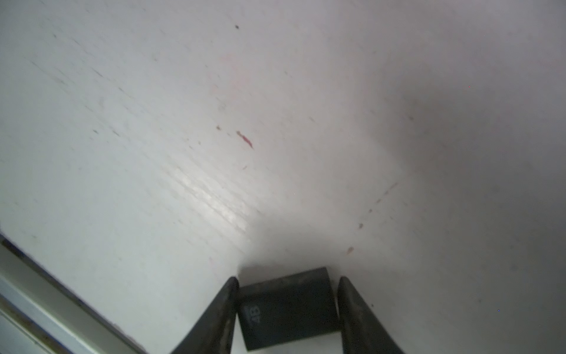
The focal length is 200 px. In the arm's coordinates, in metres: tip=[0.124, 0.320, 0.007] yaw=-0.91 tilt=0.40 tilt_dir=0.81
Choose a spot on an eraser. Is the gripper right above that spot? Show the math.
Eraser: at (288, 309)
Going straight down, the gripper lands at: (286, 289)
Gap right in the picture ≈ 0.002 m
Gap up in the picture ≈ -0.001 m
Picture right, in the arm's axes = (cos(yaw), sin(yaw)) = (cos(-0.91), sin(-0.91)) = (0.614, -0.790)
Picture up, in the arm's axes = (-sin(yaw), cos(yaw)) = (0.790, 0.614)
Move = gap right × picture right + gap up × picture up = 0.002 × (0.614, -0.790) + (-0.001) × (0.790, 0.614) = (0.000, -0.002) m
New position = tip + move = (0.124, 0.320) + (0.000, -0.002) = (0.124, 0.318) m
Distance to move = √(0.000² + (-0.002)²) = 0.002 m
Lined up (within 0.02 m)? 0.002 < 0.02, so yes
